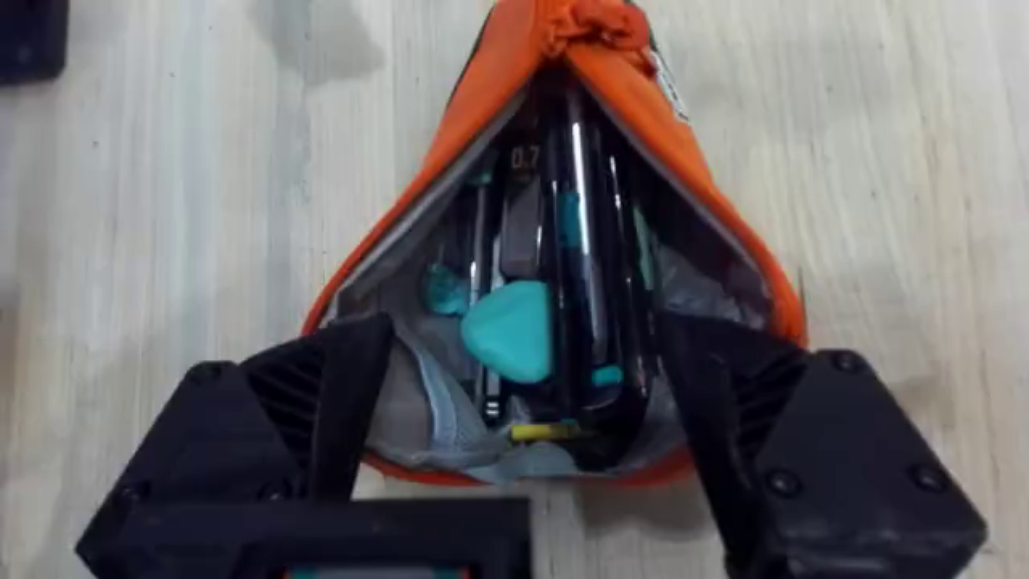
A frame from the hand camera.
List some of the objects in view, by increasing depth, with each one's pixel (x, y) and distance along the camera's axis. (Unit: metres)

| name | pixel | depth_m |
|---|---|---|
| black plastic object | [248, 470] | 0.090 |
| orange pencil case | [426, 428] | 0.221 |
| yellow plastic object | [547, 431] | 0.237 |

